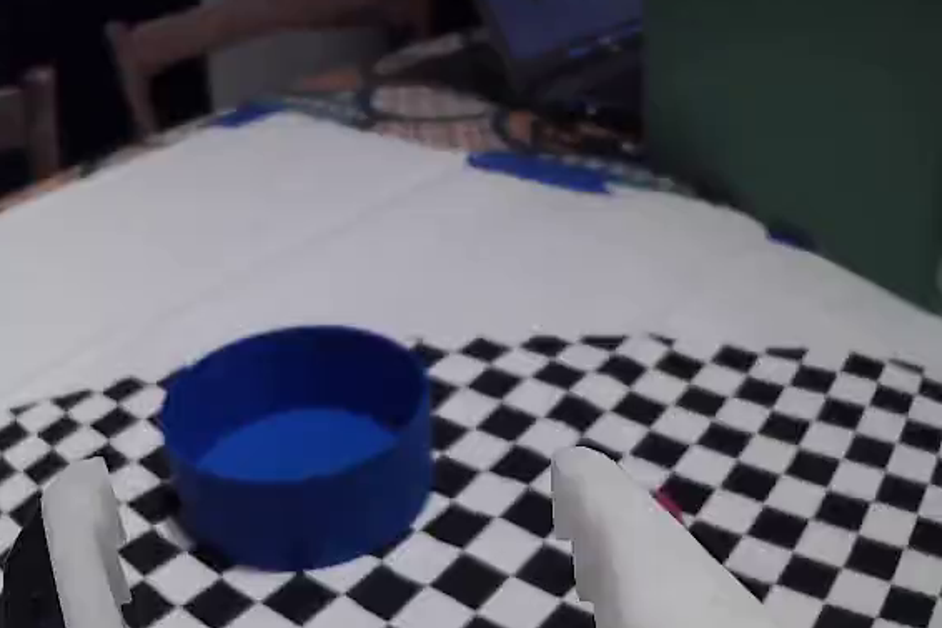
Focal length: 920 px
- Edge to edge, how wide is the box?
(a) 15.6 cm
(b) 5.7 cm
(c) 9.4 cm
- (c)
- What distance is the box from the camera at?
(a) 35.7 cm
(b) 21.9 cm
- (a)
